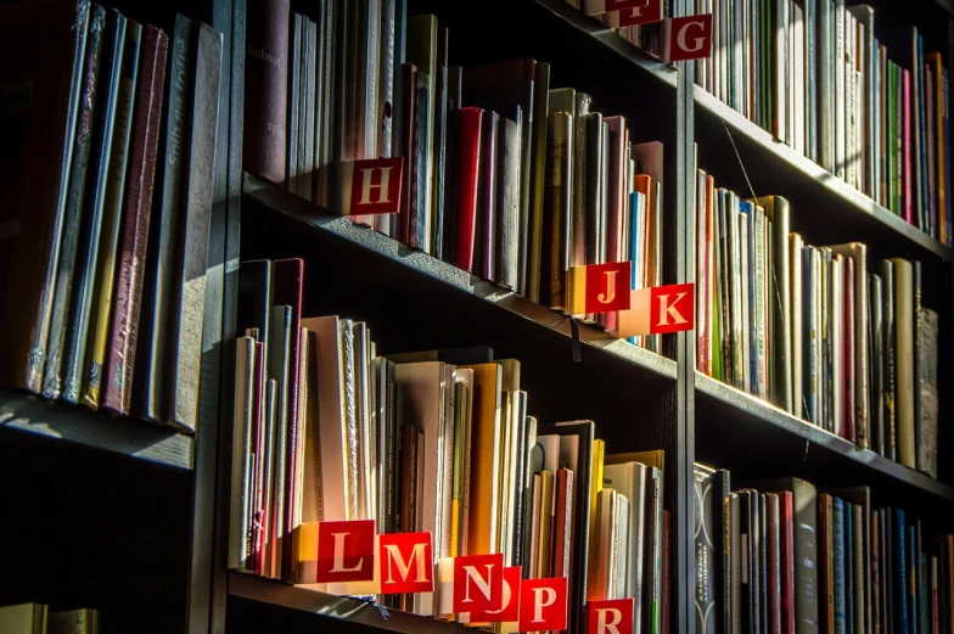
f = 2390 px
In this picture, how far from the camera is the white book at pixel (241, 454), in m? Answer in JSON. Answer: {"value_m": 1.942}
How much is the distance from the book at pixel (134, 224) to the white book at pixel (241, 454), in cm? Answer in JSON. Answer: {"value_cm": 22.1}
